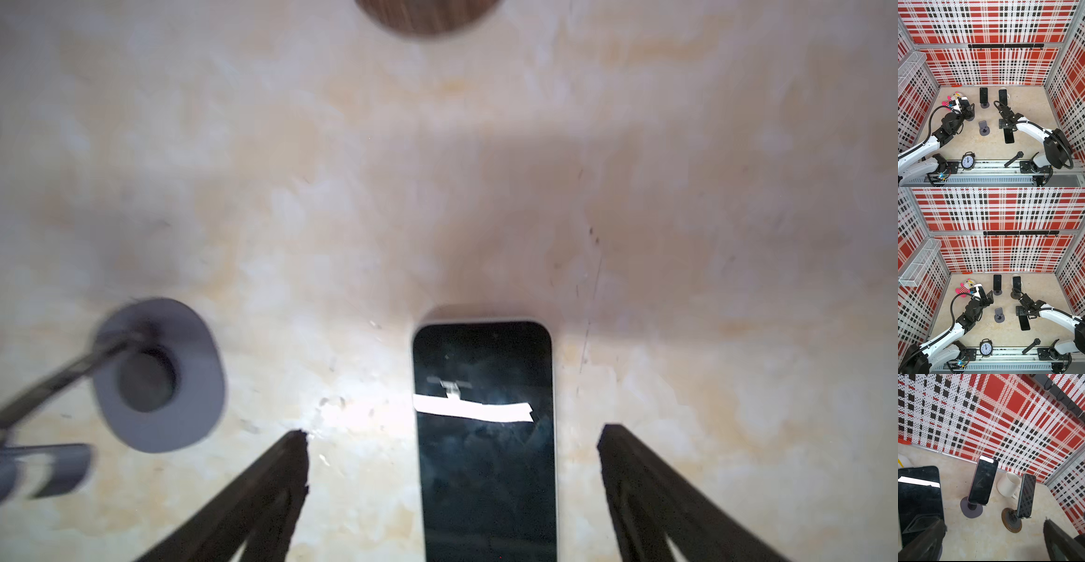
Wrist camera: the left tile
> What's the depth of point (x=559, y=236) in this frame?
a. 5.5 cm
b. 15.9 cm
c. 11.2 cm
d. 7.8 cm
b
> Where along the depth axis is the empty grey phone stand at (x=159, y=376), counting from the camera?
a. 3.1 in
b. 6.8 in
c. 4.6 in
b
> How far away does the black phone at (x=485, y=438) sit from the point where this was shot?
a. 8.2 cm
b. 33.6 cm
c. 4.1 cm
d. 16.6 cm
d
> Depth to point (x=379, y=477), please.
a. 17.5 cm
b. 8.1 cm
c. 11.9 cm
a
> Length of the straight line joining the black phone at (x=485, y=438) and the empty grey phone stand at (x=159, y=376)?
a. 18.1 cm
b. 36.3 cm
a
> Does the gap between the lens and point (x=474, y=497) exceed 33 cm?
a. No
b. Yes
a
